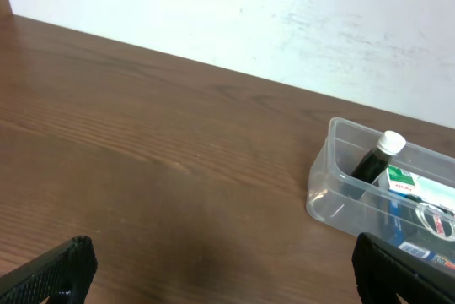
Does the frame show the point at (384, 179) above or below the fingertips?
above
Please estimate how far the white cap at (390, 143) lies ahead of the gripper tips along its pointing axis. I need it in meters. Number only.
0.259
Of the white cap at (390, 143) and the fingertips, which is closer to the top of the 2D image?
the white cap at (390, 143)
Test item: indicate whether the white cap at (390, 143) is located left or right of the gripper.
right
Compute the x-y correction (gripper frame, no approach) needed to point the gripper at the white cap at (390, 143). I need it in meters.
right by 0.230, down by 0.076
